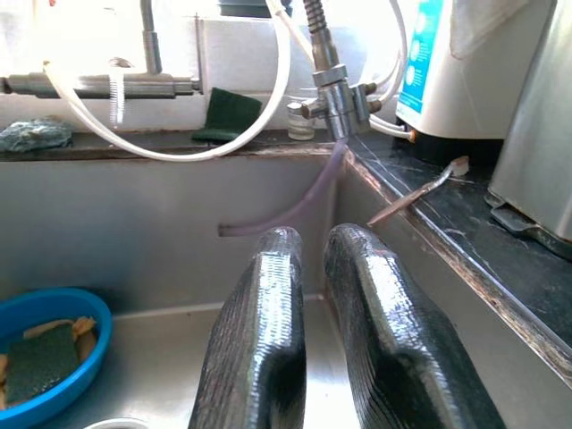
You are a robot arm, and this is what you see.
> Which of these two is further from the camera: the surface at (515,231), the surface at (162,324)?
surface at (162,324)
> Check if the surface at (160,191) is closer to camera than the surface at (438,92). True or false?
False.
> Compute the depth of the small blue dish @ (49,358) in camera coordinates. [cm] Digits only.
37.3
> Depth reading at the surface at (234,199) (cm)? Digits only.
41.3
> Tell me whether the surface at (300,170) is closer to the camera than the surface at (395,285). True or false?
False.
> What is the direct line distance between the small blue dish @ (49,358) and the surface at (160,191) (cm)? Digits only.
21.2
